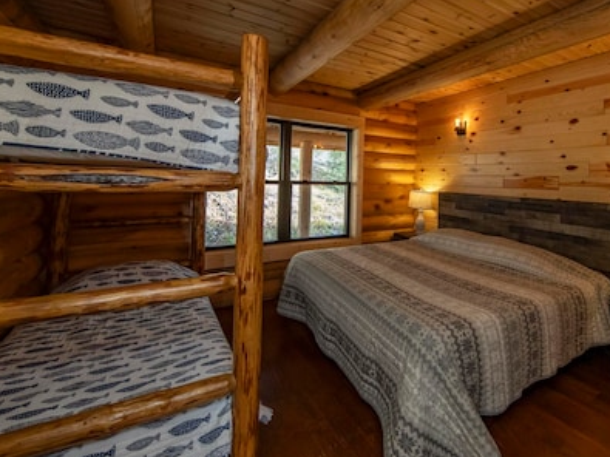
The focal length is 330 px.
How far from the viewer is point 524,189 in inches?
116

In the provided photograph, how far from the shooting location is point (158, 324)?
201 centimetres

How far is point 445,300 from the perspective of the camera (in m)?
1.83

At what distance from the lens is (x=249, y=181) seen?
3.63 feet

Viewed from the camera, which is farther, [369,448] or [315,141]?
[315,141]

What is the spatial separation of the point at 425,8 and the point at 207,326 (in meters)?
2.39

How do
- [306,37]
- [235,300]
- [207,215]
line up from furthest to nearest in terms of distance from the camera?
[207,215] > [306,37] > [235,300]

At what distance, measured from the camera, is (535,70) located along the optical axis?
2785 mm

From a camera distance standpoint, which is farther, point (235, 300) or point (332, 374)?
point (332, 374)

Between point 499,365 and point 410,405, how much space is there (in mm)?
549

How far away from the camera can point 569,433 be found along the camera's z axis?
157 cm

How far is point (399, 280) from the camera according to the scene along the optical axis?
2.24 m

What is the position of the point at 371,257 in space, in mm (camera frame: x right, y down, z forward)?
(616, 251, 2875)

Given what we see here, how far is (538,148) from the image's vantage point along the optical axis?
9.18 feet

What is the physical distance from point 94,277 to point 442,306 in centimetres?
222

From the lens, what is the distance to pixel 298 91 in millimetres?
3841

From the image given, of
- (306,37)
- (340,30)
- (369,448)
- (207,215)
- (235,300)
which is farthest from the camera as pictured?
(207,215)

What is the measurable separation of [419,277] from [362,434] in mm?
1050

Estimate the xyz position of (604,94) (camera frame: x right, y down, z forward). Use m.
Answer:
(2.45, -1.09, 2.27)

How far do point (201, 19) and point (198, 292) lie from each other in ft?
7.63

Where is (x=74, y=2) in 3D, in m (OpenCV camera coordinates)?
(-1.45, -1.49, 2.52)

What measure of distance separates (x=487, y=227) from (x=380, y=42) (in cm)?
212

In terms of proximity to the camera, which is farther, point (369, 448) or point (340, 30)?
point (340, 30)
